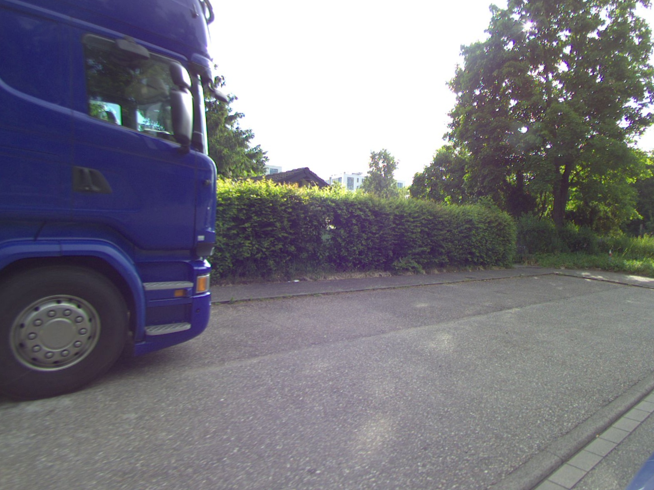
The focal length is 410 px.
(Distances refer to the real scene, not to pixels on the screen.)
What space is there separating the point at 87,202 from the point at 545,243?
19954 millimetres

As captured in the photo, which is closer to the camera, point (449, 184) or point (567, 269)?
point (567, 269)

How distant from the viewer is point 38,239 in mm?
3321

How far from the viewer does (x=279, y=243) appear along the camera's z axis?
9566mm

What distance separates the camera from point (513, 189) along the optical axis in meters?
23.0

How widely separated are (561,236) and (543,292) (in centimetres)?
1278

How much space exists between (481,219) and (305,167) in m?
6.74

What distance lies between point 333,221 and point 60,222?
25.5ft

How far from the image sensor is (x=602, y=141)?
16.8m

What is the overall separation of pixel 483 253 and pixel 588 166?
369 inches

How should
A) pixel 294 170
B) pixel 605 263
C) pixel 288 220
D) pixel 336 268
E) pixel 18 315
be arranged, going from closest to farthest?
pixel 18 315 < pixel 288 220 < pixel 336 268 < pixel 294 170 < pixel 605 263

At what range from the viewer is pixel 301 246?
1011 cm

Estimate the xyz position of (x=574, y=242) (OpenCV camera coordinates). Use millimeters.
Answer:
(12089, -117, 19751)

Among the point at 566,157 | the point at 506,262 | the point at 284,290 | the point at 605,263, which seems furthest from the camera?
the point at 566,157

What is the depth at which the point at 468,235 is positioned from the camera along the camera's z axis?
14309 mm

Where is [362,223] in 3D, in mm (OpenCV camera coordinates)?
(983, -572, 11353)

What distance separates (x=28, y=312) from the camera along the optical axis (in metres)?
3.23

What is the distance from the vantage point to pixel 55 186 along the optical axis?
3296 mm

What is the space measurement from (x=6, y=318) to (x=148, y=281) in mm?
1091

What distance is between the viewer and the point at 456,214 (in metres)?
14.0

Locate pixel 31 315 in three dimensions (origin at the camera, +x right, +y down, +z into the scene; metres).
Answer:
(-2.28, 0.53, 3.28)

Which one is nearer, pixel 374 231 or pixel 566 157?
pixel 374 231
